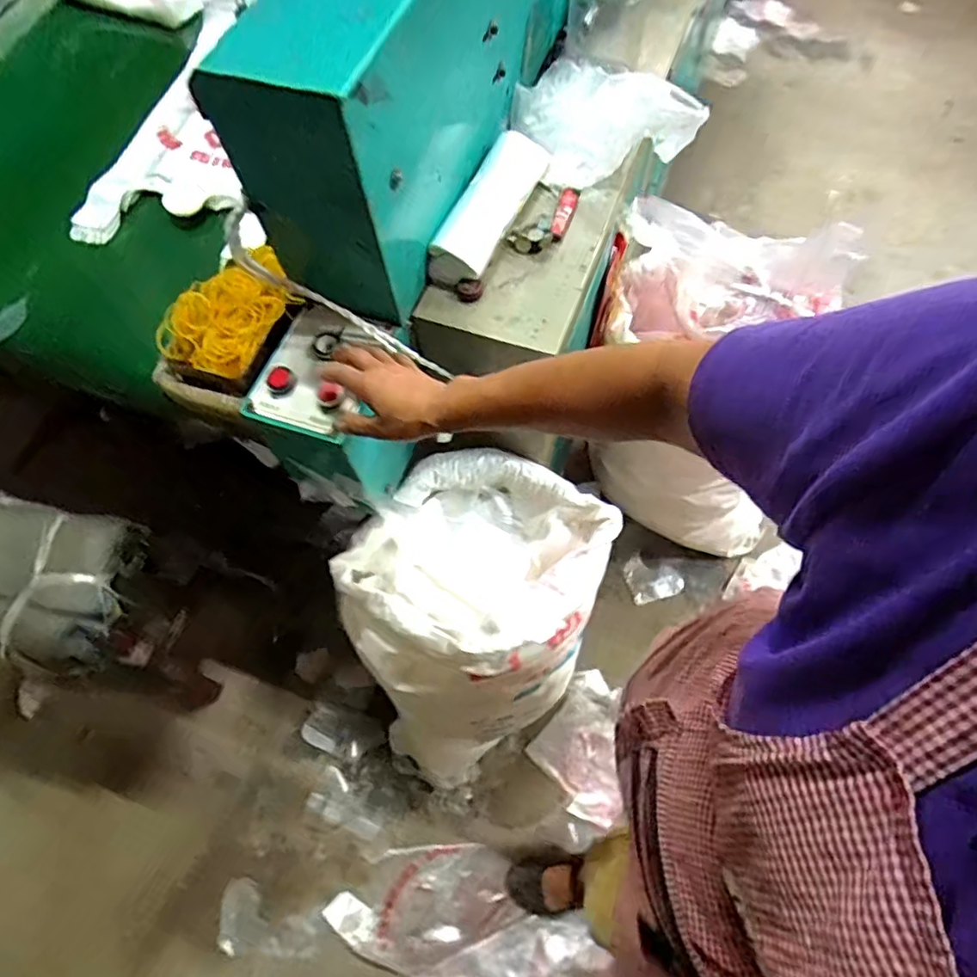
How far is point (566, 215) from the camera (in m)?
0.688
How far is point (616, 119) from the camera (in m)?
0.659
